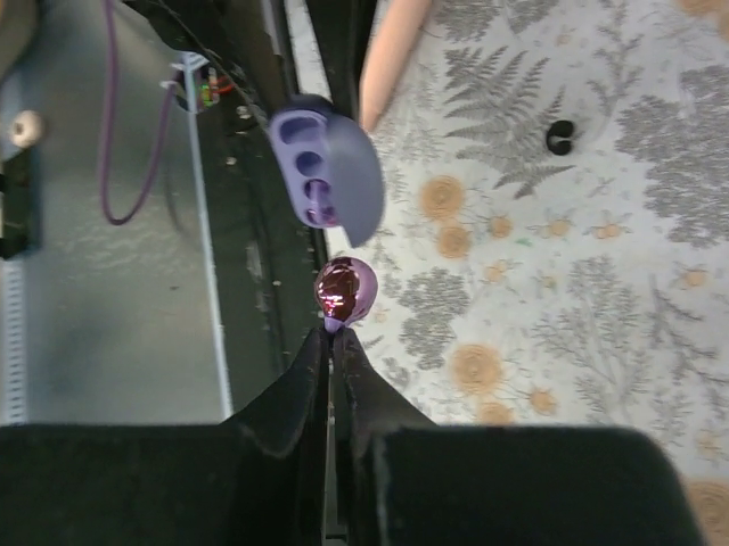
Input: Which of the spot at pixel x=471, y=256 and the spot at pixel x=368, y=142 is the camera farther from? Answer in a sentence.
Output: That's the spot at pixel x=471, y=256.
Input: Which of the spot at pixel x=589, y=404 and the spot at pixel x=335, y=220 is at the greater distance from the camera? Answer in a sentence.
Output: The spot at pixel x=589, y=404 is more distant.
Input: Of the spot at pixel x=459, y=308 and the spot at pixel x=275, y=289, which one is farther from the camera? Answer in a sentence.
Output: The spot at pixel x=275, y=289 is farther.
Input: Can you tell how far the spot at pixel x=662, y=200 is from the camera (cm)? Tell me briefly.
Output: 36.2 cm or so.
